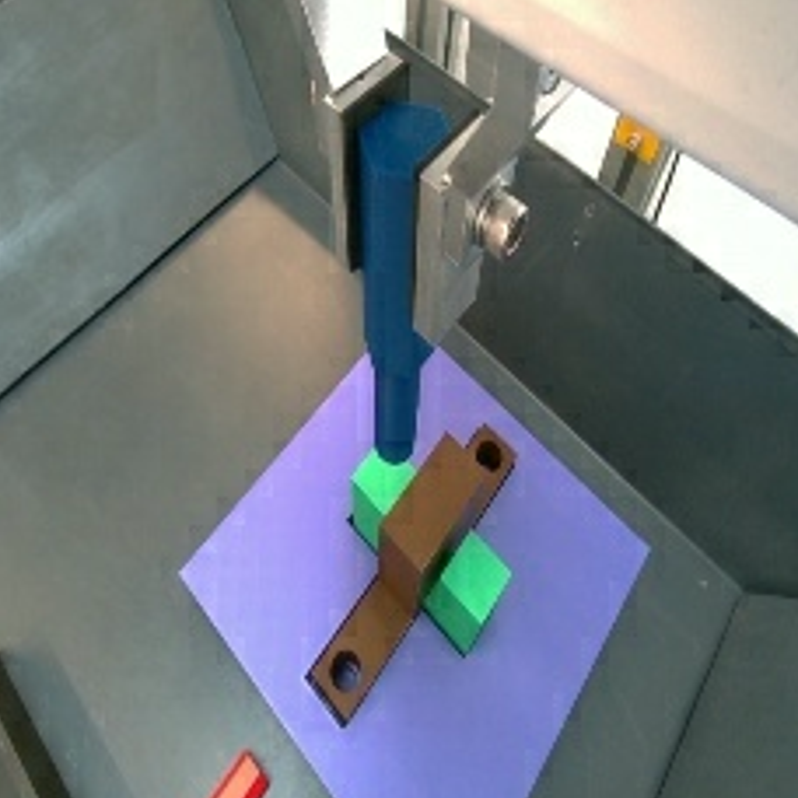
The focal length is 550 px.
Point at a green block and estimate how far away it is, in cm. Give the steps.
Pixel: (467, 589)
Opposite edges: (444, 630), (492, 549)
Apparent size = √((492 - 444)² + (630 - 549)²) = 94 px
True size ≈ 5.6 cm
Depth = focal length × true size / apparent size = 550 × 5.6 / 94 = 32.8 cm
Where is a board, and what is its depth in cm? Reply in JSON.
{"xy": [306, 572], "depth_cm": 36.8}
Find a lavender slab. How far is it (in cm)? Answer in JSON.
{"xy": [288, 551], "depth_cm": 37.3}
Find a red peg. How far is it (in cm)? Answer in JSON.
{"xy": [229, 796], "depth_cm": 34.3}
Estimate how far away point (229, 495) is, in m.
0.447
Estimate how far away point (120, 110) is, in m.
0.521
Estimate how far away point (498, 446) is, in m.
0.397
